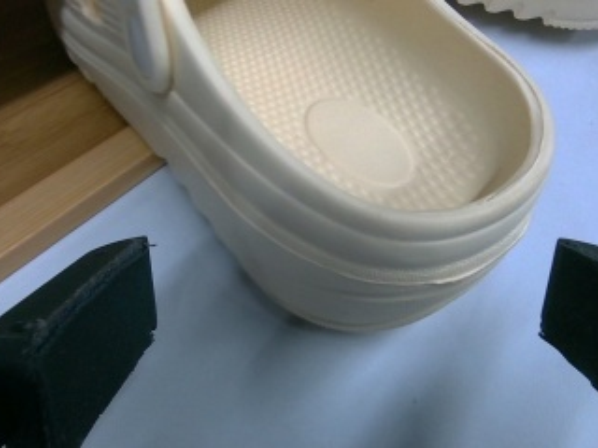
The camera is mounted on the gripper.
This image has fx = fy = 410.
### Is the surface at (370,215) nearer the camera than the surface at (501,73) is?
Yes.

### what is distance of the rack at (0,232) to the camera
5.6 inches.

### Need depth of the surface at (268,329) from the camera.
Its depth is about 5.2 inches.

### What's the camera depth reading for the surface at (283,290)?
Somewhere near 4.7 inches.

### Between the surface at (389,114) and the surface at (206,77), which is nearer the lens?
The surface at (206,77) is nearer the lens.

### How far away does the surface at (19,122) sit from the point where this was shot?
Estimated at 6.9 inches.

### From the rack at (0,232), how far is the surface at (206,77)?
Close to 3.8 inches.

